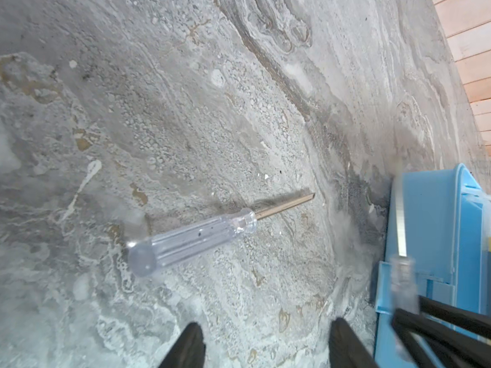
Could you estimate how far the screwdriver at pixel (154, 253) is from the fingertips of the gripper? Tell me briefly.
Around 81 mm, I'd say.
